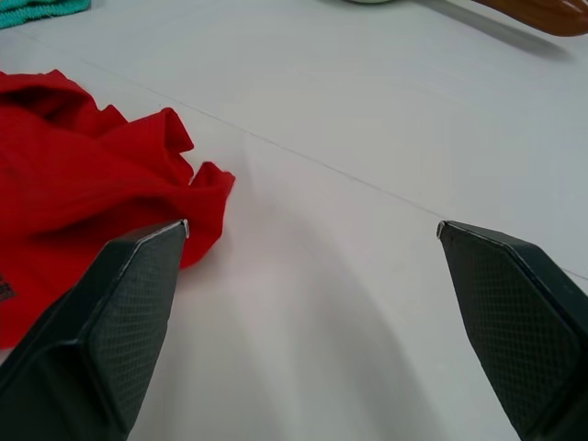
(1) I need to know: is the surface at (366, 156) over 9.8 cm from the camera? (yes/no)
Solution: yes
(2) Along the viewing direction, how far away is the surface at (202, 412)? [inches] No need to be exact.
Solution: 4 in
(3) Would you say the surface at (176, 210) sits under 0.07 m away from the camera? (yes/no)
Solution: no
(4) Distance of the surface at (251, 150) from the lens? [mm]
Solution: 210 mm
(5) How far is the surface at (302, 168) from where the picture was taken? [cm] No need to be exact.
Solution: 20 cm
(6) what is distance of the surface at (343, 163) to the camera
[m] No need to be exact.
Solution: 0.20 m
